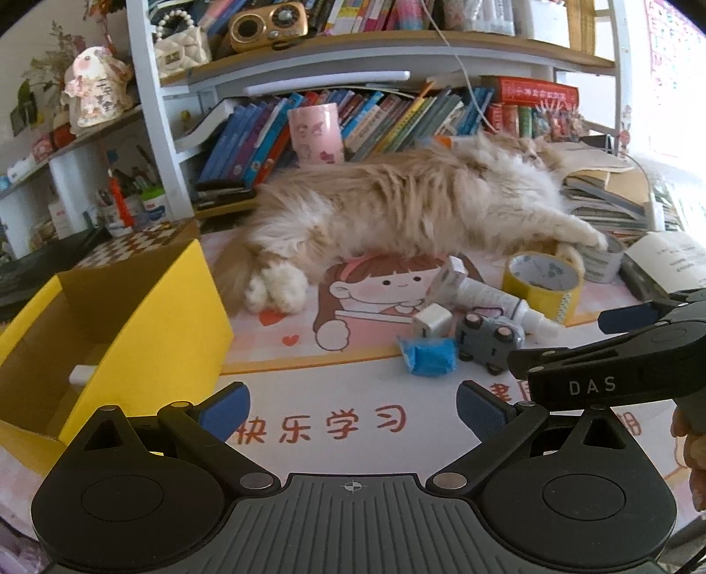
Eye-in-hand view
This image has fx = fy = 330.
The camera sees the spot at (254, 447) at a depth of 22.6 cm.
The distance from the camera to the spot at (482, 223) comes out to 39.2 cm.
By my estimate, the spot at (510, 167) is 40.0 cm from the camera.
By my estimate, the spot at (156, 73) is 40.8 cm from the camera.
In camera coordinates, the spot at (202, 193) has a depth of 59.5 cm.
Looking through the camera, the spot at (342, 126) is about 56.2 cm away.
